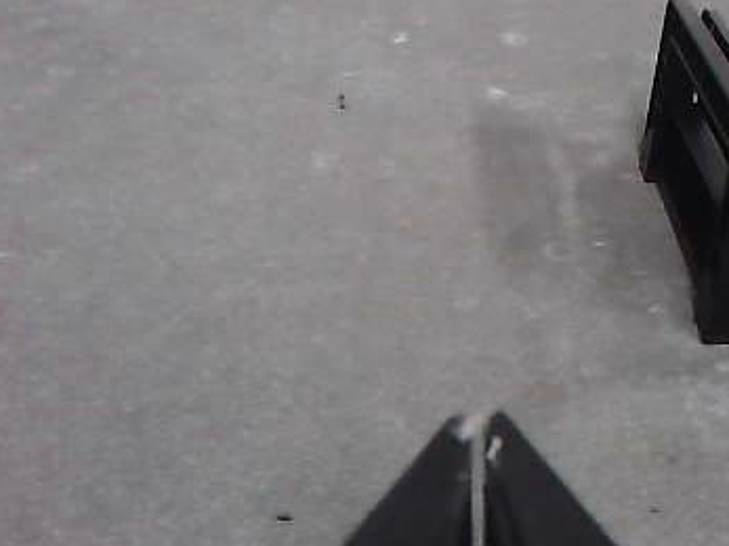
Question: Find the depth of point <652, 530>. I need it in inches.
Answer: The estimated depth of point <652, 530> from the camera is 10.0 inches.

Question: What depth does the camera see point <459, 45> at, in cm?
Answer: The depth of point <459, 45> is 51.9 centimeters.

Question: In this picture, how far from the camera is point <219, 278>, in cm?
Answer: Point <219, 278> is at a depth of 35.0 centimeters.

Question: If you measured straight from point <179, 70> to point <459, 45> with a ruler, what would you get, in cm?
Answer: The estimated distance from point <459, 45> to point <179, 70> is 14.9 centimeters.

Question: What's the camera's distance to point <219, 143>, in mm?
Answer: Point <219, 143> is at a depth of 431 millimeters.

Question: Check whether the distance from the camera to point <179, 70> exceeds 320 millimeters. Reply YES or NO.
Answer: YES

